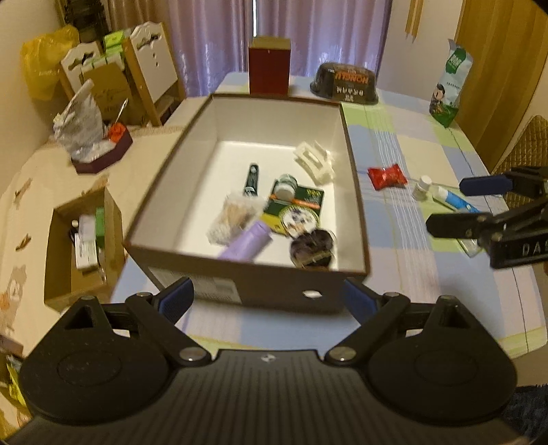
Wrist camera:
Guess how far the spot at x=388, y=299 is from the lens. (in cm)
9.3 cm.
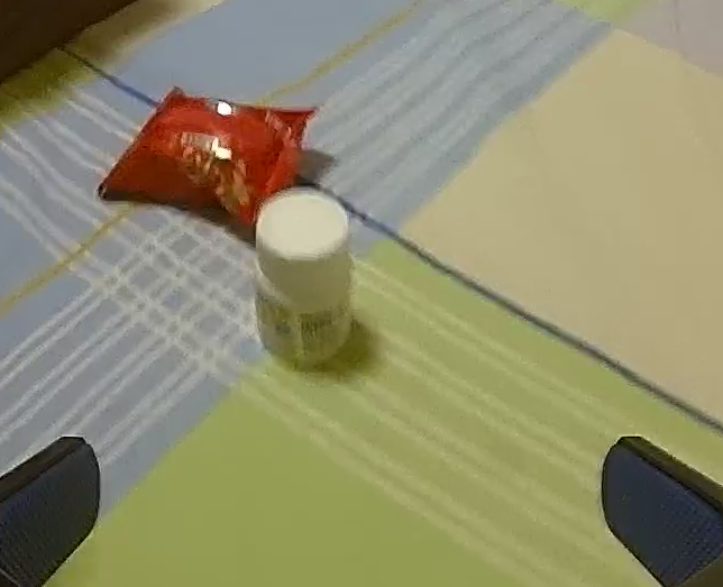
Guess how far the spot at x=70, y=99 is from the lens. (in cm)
31.3 cm.
